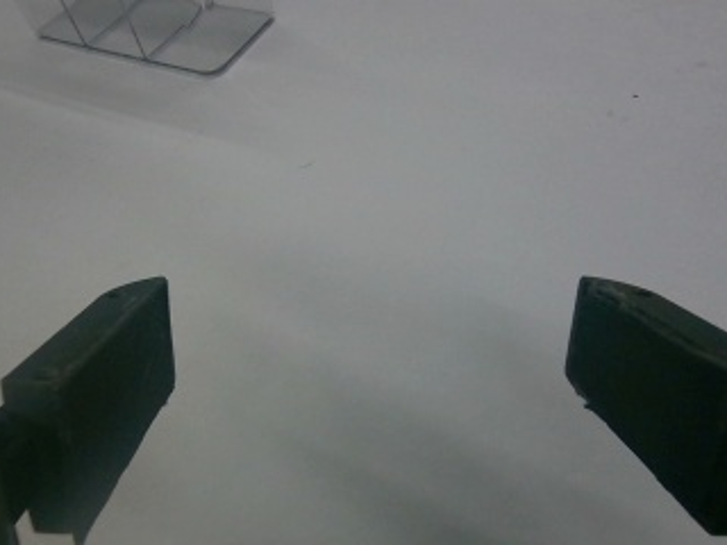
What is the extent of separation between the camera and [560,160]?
18.6cm

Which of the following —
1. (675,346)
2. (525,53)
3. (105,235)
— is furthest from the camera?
(525,53)

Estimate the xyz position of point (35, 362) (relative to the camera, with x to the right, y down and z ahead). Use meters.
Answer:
(-0.043, 0.012, 0.062)

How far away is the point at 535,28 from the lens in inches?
9.29

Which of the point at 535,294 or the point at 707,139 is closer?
the point at 535,294

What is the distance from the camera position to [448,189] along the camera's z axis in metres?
0.181

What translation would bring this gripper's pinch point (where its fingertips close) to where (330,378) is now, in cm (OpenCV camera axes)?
(-0.9, 2.4, 2.9)

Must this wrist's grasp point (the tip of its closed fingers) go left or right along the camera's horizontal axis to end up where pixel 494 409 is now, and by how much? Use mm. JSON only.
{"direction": "right", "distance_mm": 35}

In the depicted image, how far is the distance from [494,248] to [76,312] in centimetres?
14.0

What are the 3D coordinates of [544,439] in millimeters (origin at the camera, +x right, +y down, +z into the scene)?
(46, 43, 130)

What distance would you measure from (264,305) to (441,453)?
0.069m

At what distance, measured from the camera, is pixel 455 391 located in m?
0.138

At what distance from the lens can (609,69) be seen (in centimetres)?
21.6

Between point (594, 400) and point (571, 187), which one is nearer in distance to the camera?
point (594, 400)

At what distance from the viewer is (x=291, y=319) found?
15.3 centimetres

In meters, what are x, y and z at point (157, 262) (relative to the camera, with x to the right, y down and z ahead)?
(-0.072, -0.004, 0.168)

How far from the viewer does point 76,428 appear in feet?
0.199

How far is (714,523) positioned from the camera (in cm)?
7.0

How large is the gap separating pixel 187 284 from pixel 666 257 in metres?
0.153

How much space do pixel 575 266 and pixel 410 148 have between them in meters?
0.075

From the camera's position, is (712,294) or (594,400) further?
(712,294)

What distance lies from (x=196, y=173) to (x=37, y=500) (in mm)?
151

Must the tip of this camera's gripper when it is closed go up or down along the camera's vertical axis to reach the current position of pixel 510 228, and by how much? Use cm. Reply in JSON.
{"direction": "up", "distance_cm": 2.1}

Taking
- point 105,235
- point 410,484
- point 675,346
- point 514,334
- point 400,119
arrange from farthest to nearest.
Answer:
point 400,119
point 105,235
point 514,334
point 410,484
point 675,346

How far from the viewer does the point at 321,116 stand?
0.208 meters

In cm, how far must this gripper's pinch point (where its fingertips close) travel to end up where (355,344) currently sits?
3.8

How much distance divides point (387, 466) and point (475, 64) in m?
0.177
